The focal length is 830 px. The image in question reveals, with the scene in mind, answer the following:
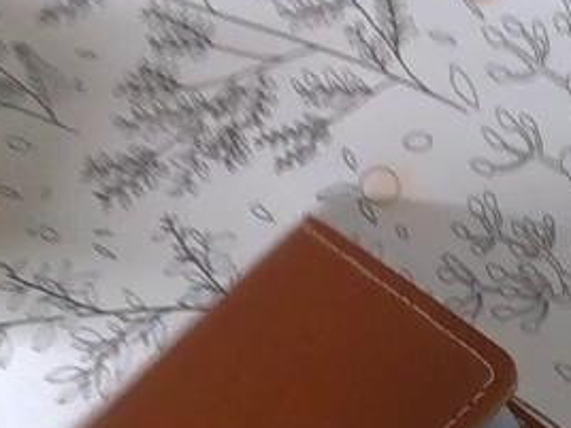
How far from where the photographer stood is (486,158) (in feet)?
0.637

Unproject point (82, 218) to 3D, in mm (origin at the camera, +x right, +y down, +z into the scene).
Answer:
(-48, 1, 194)

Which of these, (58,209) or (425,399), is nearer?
(425,399)

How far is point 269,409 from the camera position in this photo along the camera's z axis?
148mm

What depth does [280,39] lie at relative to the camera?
20.1cm

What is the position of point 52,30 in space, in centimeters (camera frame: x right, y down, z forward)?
(-5.8, -4.5, 20.3)

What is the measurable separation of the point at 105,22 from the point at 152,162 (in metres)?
0.038

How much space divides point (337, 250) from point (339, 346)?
0.024 metres

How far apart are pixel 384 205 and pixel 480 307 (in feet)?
0.103

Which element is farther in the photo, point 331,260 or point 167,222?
point 167,222

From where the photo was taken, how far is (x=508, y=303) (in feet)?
0.617

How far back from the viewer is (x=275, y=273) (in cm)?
17.1

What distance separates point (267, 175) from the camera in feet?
0.639

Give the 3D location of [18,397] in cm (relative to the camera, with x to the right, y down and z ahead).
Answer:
(-6.1, 4.2, 18.7)

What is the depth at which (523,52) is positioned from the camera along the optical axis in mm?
199

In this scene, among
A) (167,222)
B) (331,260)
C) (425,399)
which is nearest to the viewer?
(425,399)

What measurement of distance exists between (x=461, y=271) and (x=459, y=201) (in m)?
0.016

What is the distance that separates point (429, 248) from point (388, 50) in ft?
0.159

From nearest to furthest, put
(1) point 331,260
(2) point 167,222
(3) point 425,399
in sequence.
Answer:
(3) point 425,399 → (1) point 331,260 → (2) point 167,222

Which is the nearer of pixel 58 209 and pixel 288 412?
pixel 288 412

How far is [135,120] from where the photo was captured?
19.8 cm

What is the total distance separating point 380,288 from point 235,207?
5.2 centimetres

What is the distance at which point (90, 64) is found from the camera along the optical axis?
0.660 feet
